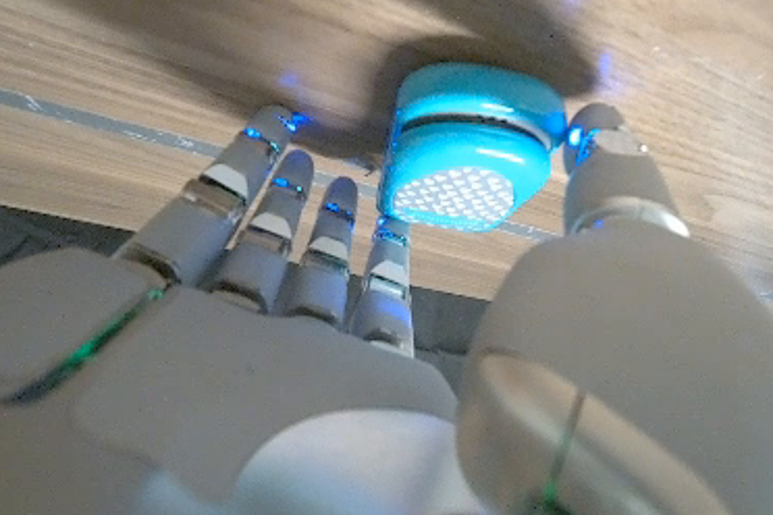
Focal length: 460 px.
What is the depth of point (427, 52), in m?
0.134
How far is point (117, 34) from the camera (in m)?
0.146
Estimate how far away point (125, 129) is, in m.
0.215
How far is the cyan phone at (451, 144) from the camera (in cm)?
12.1
